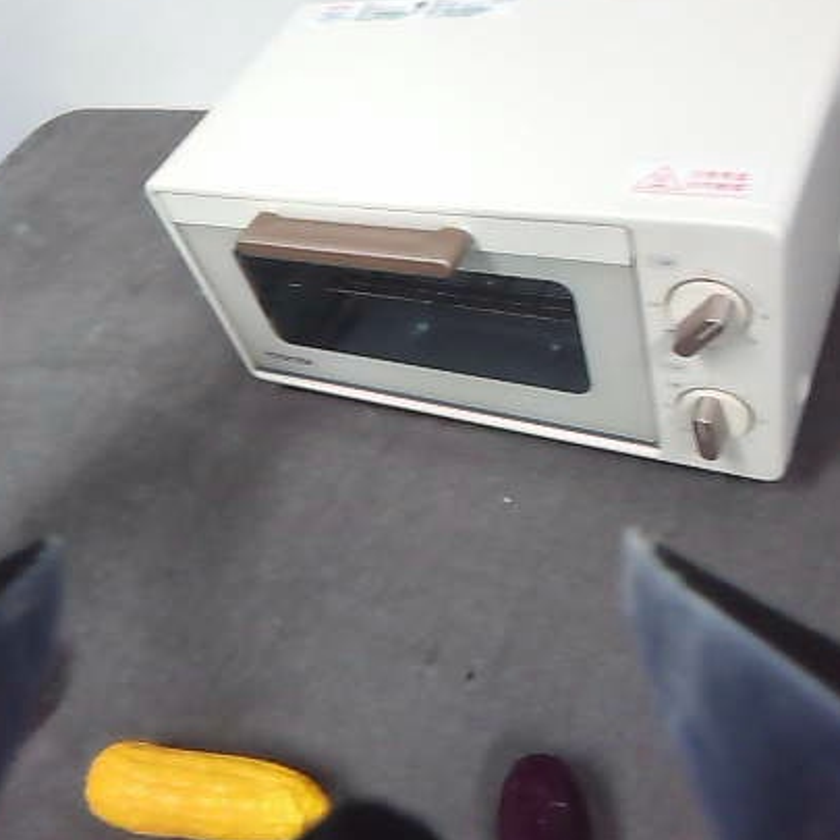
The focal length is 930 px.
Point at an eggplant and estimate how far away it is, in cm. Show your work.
Pixel: (546, 820)
Edges: (496, 817), (590, 817)
Apparent size = 590 − 496 = 94 px
Real size ≈ 4.2 cm
Distance = focal length × real size ÷ apparent size = 930 × 4.2 ÷ 94 = 41.6 cm
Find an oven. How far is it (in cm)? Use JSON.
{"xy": [525, 218], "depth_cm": 44.2}
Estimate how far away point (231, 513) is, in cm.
63.6
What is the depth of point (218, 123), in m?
0.583
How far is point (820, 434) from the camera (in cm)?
54.7
